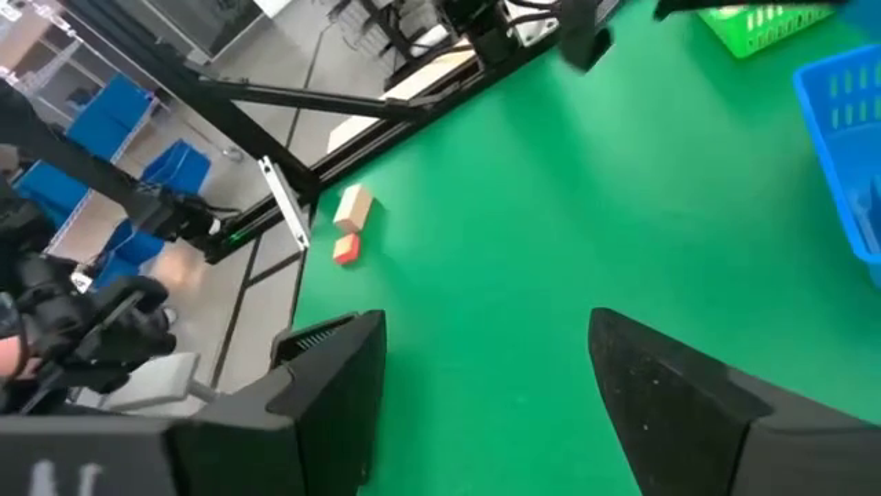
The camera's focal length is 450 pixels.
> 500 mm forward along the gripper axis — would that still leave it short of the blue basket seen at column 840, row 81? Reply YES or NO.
NO
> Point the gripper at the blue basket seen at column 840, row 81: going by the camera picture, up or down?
Up
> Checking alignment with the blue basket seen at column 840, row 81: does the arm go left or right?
Right
